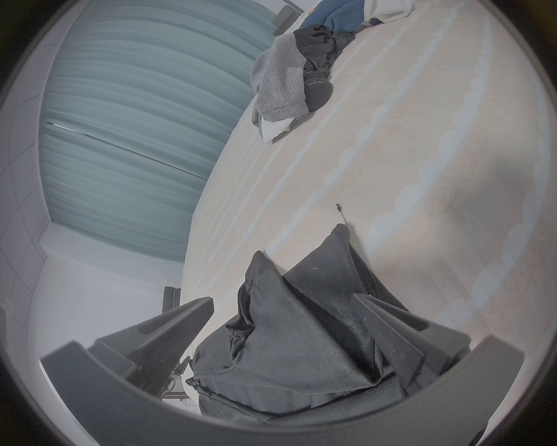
Input: Measure the spot at (342, 240) to the spot at (183, 258), straight line. [centimeters]
Output: My estimate is 275.5cm.
Input: What's the distance from my viewpoint to the spot at (183, 258) (centimeters)?
Output: That's 224.5cm.
Input: If I'm looking through this camera, how far away is the spot at (223, 244) (centimeters)?
Output: Close to 36.1cm.
Input: what is distance of the spot at (390, 179) to the camera
[centimeters]
Output: Roughly 10.3cm.
Input: does the camera sit more than 100cm from the spot at (177, 220)
Output: yes
Input: The spot at (287, 84) and the spot at (342, 240): which one is nearer to the camera?
Output: I'd say the spot at (342, 240).
Input: How far is it from the spot at (177, 220) over to the spot at (223, 244) (centimeters)?
Output: About 178.7cm, straight-line.
